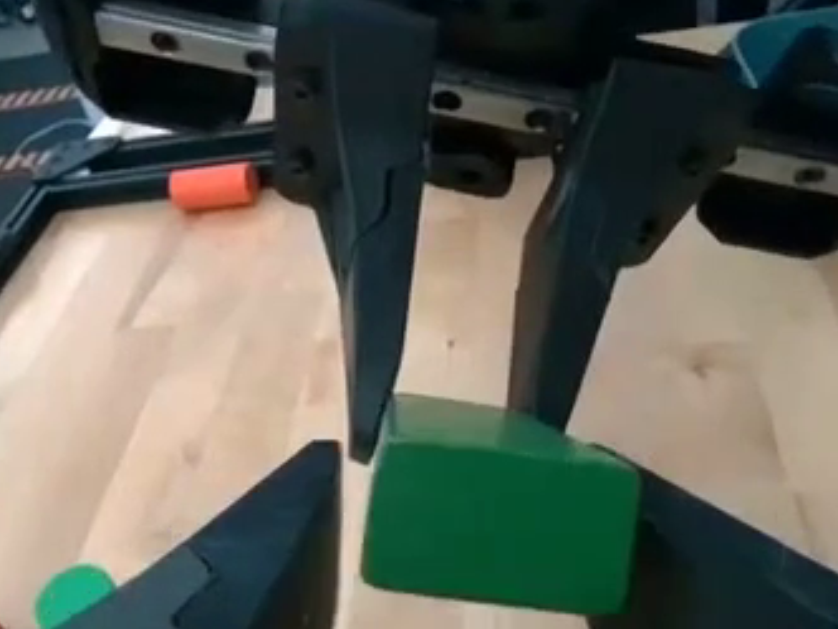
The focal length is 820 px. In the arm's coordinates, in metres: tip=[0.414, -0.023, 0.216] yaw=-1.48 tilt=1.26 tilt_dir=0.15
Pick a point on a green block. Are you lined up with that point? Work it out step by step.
Green block: at (501, 501)
Spot straight below the gripper: below the image
Offset right in the image ≈ 0.005 m
Offset up in the image ≈ -0.019 m (measured in the arm's xy plane; from this camera angle, the point appears above the landing spot)
Image right, in the arm's axes = (cos(yaw), sin(yaw)) = (cos(-1.48), sin(-1.48)) = (0.091, -0.996)
Image up, in the arm's axes = (-sin(yaw), cos(yaw)) = (0.996, 0.091)
Move = offset right × image right + offset up × image up = 0.005 × (0.091, -0.996) + (-0.019) × (0.996, 0.091) = (-0.018, -0.007) m
New position = tip + move = (0.414, -0.023) + (-0.018, -0.007) = (0.396, -0.030) m
Length of the move = √((-0.018)² + (-0.007)²) = 0.019 m
Lined up (within 0.02 m)? 0.019 < 0.02, so yes
